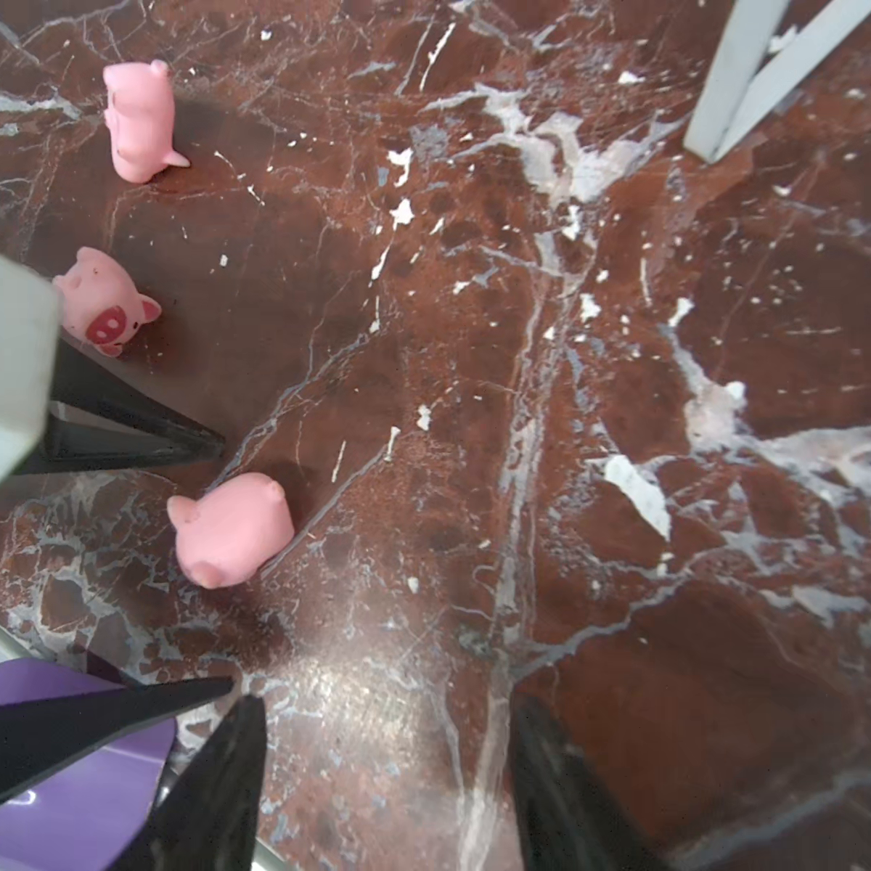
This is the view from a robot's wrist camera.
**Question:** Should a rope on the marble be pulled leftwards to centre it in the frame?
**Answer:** yes

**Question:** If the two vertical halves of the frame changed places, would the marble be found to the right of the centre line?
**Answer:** no

